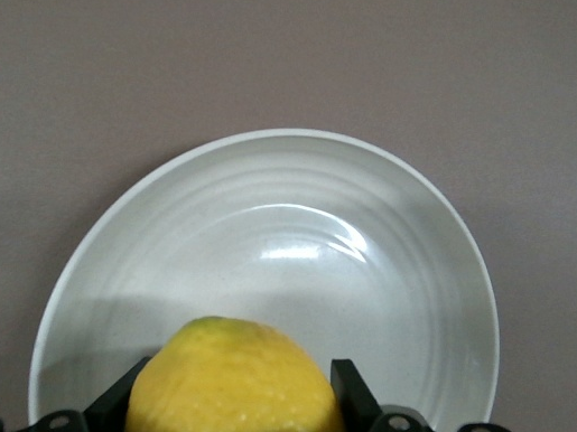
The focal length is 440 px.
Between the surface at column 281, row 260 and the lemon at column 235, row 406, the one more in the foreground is the lemon at column 235, row 406.
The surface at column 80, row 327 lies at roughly 0.15 m from the camera.
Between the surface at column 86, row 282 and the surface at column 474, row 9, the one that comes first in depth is the surface at column 86, row 282.
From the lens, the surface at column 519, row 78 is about 0.24 m away.
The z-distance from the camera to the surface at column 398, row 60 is 0.22 m.
